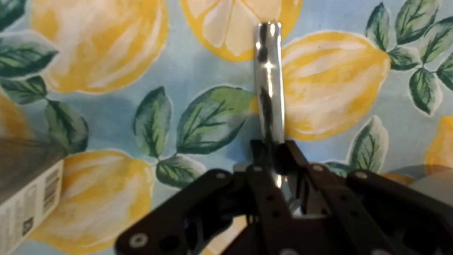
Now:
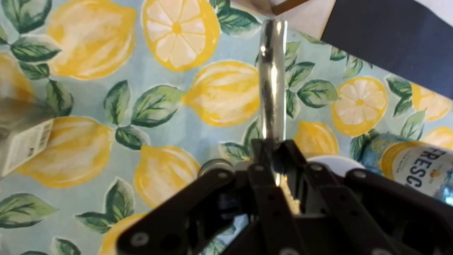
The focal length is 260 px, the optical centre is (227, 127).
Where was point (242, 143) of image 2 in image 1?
[347, 162]
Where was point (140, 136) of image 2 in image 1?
[193, 168]
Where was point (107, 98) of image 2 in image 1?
[137, 119]
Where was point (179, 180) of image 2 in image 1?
hidden
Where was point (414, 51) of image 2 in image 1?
out of view
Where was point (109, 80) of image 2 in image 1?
[136, 91]
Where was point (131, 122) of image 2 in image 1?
[177, 150]
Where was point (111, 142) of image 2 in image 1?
[151, 183]
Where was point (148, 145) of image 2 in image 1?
hidden
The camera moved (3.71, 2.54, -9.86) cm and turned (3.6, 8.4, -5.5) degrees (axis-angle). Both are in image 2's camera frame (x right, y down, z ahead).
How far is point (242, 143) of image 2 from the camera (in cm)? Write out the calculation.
Same point in image 1: (347, 162)
Lens distortion: small
Without the rotation = (347, 162) rotated by (-3.6, -8.4, 5.5) degrees = (300, 186)
Disparity in x = 300 - 242 = 58 px
Pixels from centre = 300 - 227 = 73 px
Depth = (focal length * move right - pixels from centre * move ahead) / disparity = (260 * 3.71 - 73 * (-9.86)) / 58 = (964.6 - (-719.78)) / 58 = 1684.38 / 58 = 29.0 cm
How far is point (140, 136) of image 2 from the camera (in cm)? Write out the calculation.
Same point in image 1: (193, 168)
Lens distortion: small
Without the rotation = (193, 168) rotated by (-3.6, -8.4, 5.5) degrees = (148, 181)
Disparity in y = 181 - 136 = 45 px
Pixels from centre = 181 - 127 = 54 px
Depth = (focal length * move down - pixels from centre * move ahead) / disparity = (260 * 2.54 - 54 * (-9.86)) / 45 = (660.4 - (-532.44)) / 45 = 1192.84 / 45 = 26.5 cm
